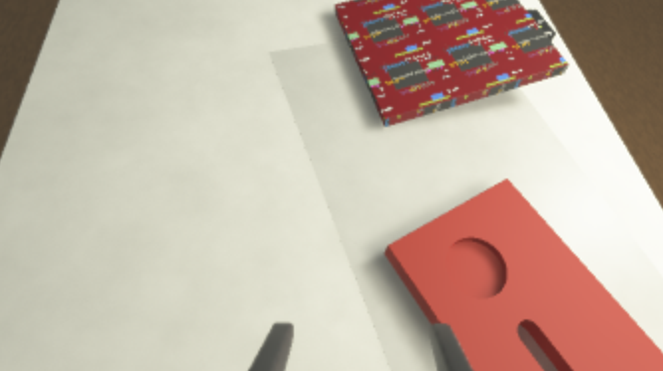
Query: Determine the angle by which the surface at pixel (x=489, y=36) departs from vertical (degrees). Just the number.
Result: 79
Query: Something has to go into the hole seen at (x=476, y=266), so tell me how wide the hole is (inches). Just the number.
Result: 2
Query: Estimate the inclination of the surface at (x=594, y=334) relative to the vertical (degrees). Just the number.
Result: 90
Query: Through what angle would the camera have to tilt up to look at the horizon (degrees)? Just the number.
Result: 59
